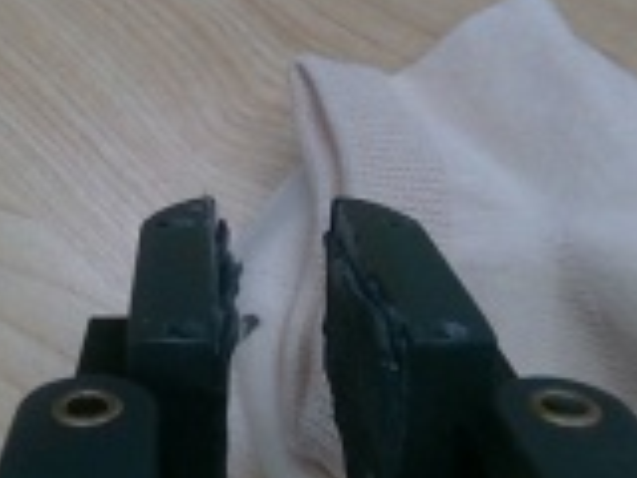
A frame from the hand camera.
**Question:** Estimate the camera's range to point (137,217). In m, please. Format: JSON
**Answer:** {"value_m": 0.16}

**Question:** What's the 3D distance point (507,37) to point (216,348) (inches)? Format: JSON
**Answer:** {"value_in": 4}

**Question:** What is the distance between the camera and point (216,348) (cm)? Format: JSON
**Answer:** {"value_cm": 7}

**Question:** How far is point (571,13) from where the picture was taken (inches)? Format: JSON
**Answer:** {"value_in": 7}

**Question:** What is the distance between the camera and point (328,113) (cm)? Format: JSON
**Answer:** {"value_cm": 14}

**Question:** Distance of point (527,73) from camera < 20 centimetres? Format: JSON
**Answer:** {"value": true}

